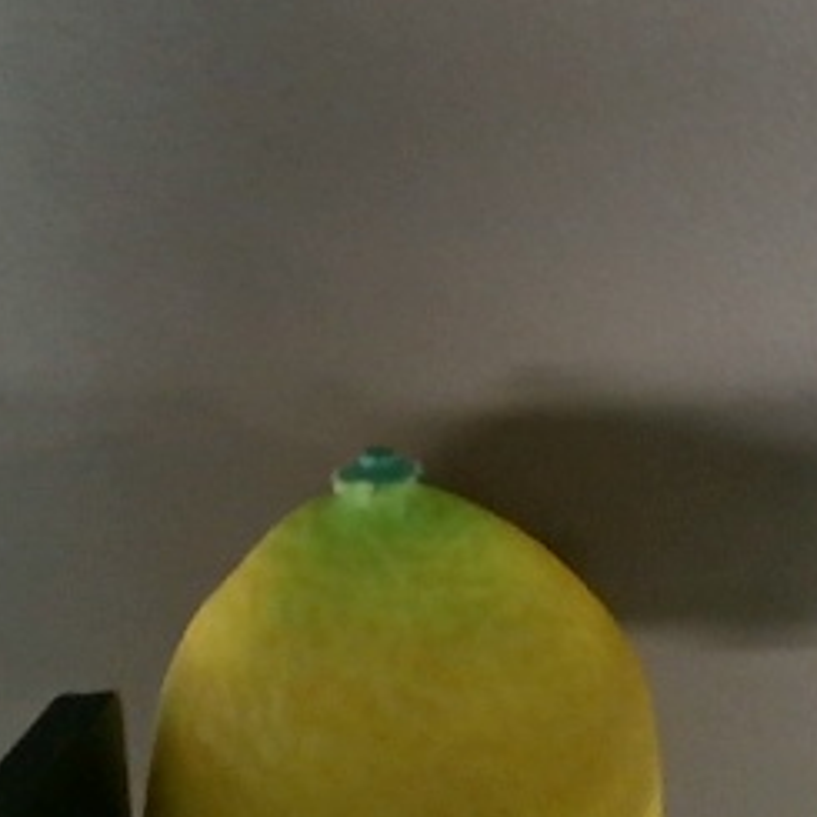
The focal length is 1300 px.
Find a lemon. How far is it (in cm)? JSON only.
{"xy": [405, 761], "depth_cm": 12.6}
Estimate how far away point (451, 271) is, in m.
0.155
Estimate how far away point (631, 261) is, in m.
0.153
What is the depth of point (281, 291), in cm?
15.7
